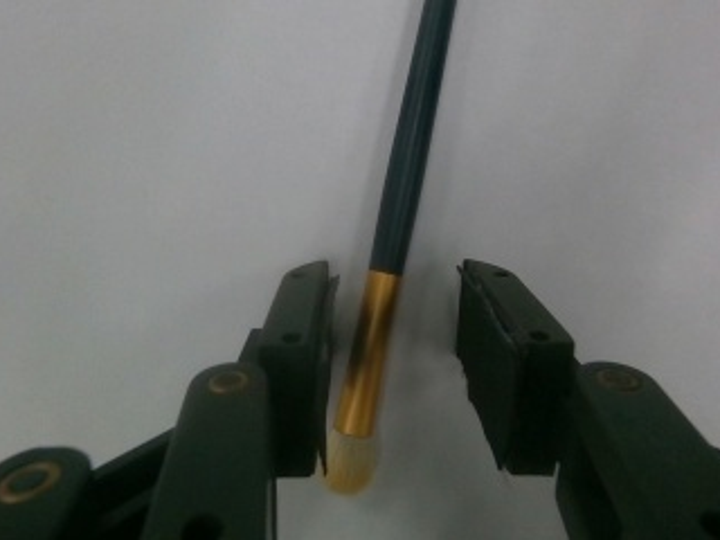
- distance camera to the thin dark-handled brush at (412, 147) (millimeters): 106
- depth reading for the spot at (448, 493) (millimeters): 113
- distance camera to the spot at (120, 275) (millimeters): 109
